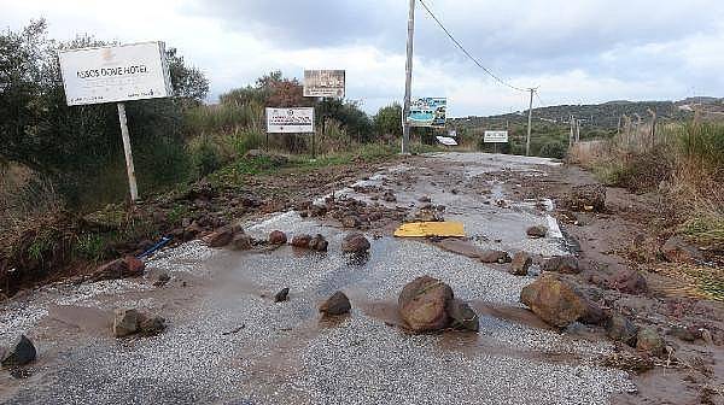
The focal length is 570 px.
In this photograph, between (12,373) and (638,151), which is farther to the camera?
(638,151)

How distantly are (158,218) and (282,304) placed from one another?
284 centimetres

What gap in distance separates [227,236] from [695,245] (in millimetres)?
4628

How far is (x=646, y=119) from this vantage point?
1541 centimetres

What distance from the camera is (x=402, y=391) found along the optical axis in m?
2.76

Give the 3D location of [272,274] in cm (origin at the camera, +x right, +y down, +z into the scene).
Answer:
(-73, 58, 466)

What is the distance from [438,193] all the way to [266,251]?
467 cm

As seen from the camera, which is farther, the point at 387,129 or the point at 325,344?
the point at 387,129

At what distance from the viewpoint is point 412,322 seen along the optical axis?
347 cm

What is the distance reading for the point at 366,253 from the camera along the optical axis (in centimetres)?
525

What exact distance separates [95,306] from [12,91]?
5.78 m

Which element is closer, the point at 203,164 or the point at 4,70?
the point at 4,70

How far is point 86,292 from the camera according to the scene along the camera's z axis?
13.8ft

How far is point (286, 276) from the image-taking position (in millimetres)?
4582

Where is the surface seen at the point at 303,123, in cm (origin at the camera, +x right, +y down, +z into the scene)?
(-166, -224, 1628)

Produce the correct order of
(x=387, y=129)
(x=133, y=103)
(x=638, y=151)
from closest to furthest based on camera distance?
(x=133, y=103), (x=638, y=151), (x=387, y=129)

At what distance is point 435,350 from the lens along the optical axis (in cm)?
321

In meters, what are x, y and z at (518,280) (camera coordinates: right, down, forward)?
(1.23, 0.61, 4.51)

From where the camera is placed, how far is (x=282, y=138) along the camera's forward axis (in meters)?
19.0

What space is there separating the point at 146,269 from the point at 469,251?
2883 millimetres

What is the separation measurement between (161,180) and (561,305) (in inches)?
326

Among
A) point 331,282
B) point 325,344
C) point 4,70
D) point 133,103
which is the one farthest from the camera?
point 133,103

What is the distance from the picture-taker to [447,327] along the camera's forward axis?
11.4ft
